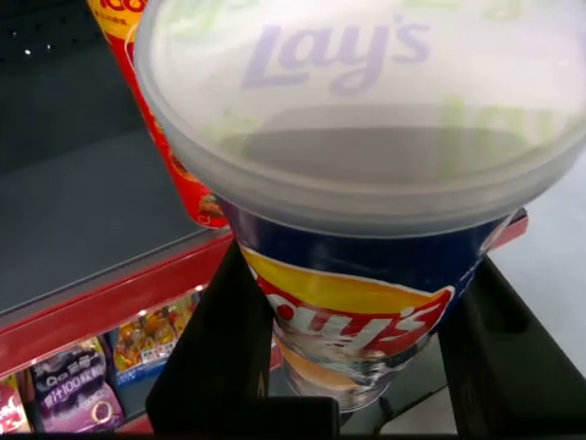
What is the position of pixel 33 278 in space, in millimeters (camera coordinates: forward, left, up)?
(310, 195, -44)

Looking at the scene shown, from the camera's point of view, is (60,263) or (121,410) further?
(121,410)

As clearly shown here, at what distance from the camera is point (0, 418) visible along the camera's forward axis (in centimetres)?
62.5

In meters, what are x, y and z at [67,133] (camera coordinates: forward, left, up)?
(0.397, 0.216, 0.082)

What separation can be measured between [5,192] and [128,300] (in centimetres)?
15.6

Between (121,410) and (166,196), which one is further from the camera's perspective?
(121,410)

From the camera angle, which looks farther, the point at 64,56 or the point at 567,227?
the point at 567,227

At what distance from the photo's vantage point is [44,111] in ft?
1.364

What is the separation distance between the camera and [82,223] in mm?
336

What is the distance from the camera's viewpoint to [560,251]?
127.2cm

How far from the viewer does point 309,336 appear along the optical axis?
83 mm

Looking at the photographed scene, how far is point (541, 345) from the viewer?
71mm

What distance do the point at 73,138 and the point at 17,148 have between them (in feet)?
0.164

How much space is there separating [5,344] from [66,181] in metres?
0.140

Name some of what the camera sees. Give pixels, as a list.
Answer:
- translucent lid [370, 122]

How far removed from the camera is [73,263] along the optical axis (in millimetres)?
315

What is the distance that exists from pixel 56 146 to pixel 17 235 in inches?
3.86

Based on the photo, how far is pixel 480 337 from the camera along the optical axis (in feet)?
0.242
